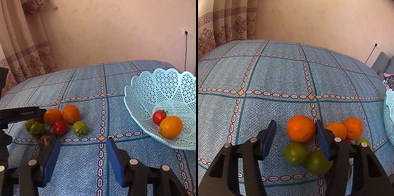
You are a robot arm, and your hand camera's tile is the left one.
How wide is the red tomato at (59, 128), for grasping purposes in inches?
1.2 in
